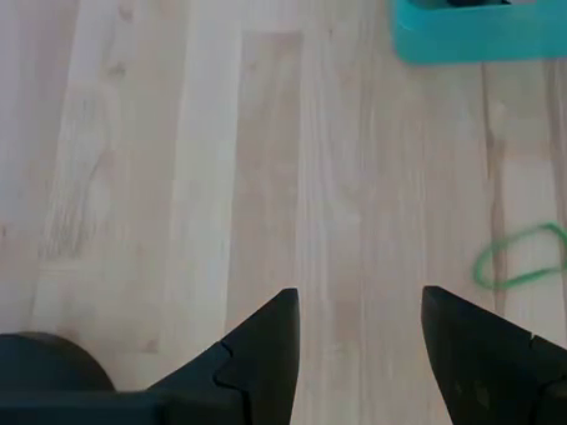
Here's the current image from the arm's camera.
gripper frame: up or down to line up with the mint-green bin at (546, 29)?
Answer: Up.
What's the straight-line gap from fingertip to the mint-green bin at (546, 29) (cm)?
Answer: Approximately 26.3cm.
